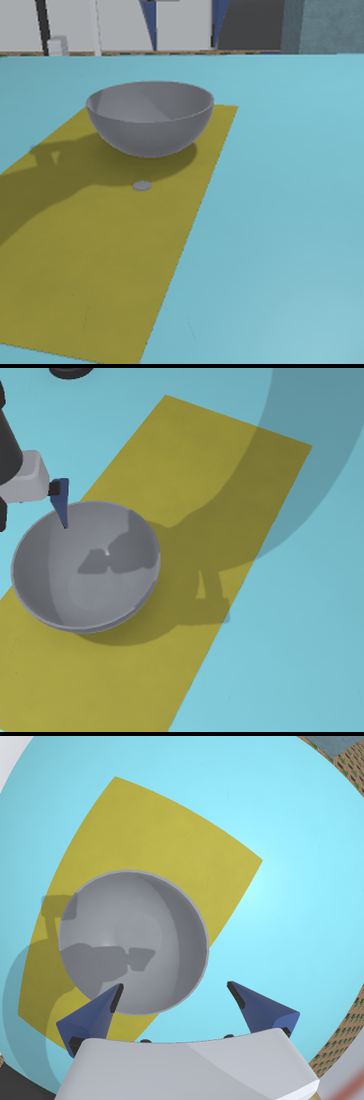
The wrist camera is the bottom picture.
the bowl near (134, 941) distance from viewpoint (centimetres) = 26.5
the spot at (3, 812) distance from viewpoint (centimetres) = 19.9
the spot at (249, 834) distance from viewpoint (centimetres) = 25.6
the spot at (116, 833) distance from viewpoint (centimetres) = 23.9
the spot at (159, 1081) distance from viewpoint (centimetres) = 3.7
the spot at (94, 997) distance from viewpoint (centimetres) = 20.7
